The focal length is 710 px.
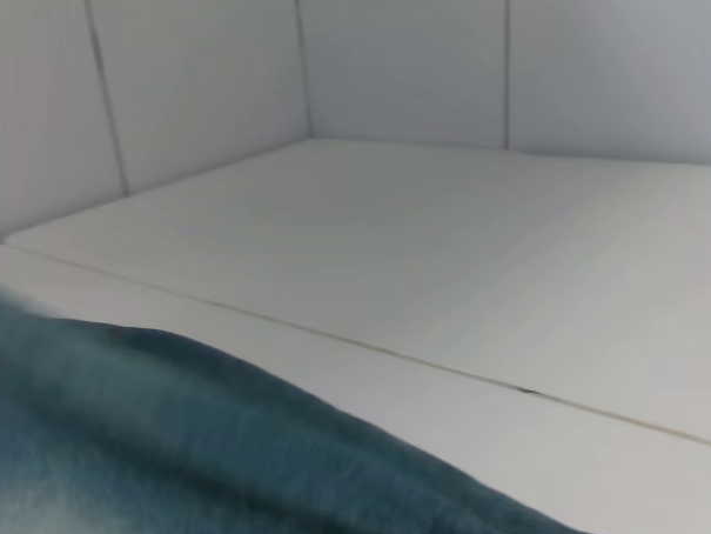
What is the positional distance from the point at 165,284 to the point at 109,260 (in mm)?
120

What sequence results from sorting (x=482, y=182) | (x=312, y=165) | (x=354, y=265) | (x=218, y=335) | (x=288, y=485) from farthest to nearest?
(x=312, y=165) > (x=482, y=182) > (x=354, y=265) > (x=218, y=335) > (x=288, y=485)

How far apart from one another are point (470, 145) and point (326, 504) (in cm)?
79.6

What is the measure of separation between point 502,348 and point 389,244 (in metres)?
0.252

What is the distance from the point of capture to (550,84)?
95.9 cm

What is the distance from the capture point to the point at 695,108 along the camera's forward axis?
0.875 metres

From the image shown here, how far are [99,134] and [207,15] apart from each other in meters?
0.233

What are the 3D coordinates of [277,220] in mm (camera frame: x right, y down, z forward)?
(-92, -55, 847)

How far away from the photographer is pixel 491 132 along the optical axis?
40.62 inches

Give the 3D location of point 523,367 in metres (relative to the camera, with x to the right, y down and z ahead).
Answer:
(0.113, 0.068, 0.482)

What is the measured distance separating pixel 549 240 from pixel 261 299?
28.9 cm

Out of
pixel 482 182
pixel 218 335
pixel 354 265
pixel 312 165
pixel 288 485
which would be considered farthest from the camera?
pixel 312 165

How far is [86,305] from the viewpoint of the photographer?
2.172ft

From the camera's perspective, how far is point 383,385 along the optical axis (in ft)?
1.567

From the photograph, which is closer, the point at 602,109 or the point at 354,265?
the point at 354,265

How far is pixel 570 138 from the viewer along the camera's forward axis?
38.29 inches

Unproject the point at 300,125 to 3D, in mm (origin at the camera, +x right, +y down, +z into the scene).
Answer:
(-94, -240, 1207)

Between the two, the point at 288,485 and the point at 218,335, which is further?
the point at 218,335

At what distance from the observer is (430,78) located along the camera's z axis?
1.052 meters

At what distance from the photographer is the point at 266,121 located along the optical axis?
1146 millimetres

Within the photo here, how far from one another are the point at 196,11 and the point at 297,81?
223 millimetres

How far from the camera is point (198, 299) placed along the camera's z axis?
64.5cm

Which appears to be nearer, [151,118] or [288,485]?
[288,485]
